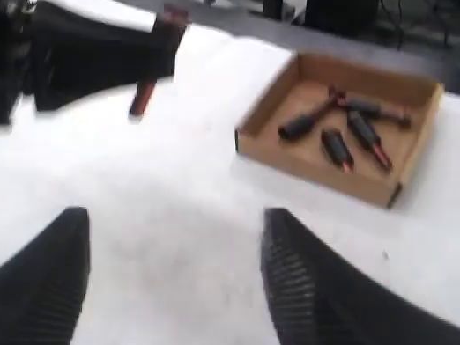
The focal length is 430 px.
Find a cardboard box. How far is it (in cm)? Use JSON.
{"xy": [300, 86], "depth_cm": 51.4}
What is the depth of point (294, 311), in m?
0.094
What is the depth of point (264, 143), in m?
0.407
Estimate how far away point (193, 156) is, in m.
0.451
